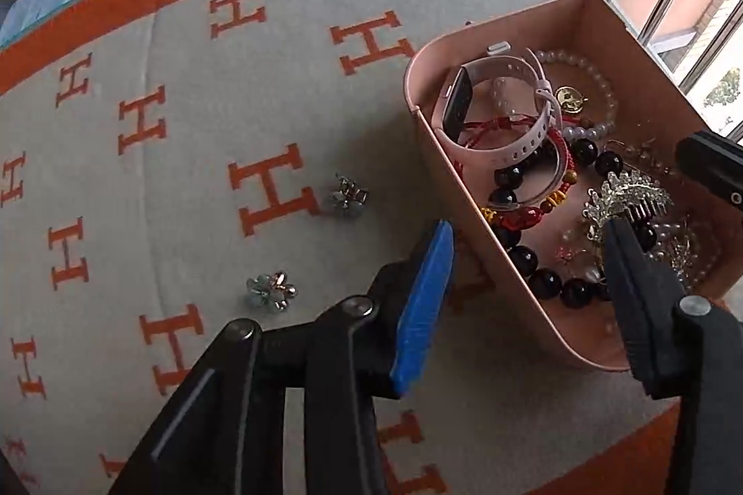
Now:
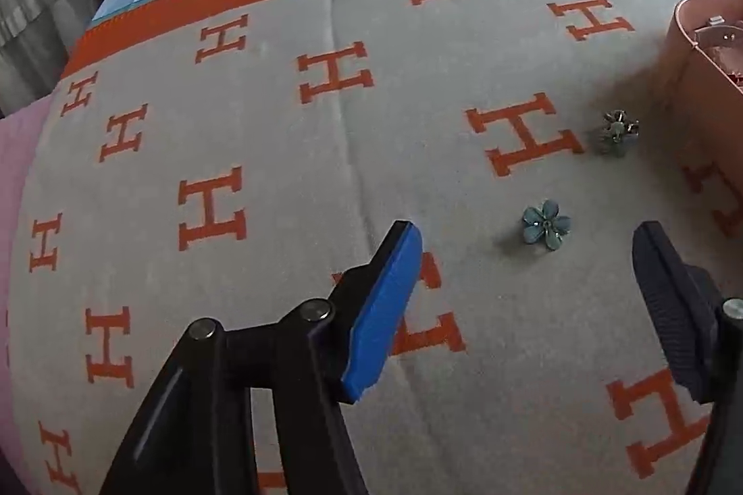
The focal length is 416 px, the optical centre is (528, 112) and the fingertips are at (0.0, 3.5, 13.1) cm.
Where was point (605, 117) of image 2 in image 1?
[338, 177]
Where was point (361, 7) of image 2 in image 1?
[172, 42]
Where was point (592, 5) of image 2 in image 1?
[378, 25]
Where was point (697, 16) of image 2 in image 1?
[467, 48]
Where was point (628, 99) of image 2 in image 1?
[376, 151]
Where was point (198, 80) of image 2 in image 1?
[55, 127]
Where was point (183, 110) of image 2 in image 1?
[47, 158]
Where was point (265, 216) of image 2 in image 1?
[98, 264]
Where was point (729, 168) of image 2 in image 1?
[466, 237]
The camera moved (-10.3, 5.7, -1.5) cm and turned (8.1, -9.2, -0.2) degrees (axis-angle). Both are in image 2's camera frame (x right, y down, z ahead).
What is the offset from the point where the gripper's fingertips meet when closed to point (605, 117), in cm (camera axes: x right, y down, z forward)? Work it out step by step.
Match in image 1: (338, 177)
Lens distortion: too large to triangulate
Depth by eye: about 21.1 cm
Right of the camera = (x - centre x) * depth / focal length = (605 - 528) * 21.1 / 416 = 3.9 cm
Down from the camera = (y - centre y) * depth / focal length = (117 - 112) * 21.1 / 416 = 0.3 cm
From the fingertips = (right, down, depth) - fingertips = (3.9, 0.3, 21.1) - (0.0, 3.5, 13.1) = (3.9, -3.2, 8.0) cm
Between the fingers? no
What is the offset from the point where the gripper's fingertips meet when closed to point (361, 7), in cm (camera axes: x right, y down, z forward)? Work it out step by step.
Match in image 1: (172, 42)
Lens distortion: too large to triangulate
Depth by eye: about 27.3 cm
Right of the camera: about -11.9 cm
Down from the camera: about -7.5 cm
From the fingertips = (right, down, depth) - fingertips = (-11.9, -7.5, 27.3) - (0.0, 3.5, 13.1) = (-11.9, -11.0, 14.2) cm
Between the fingers? no
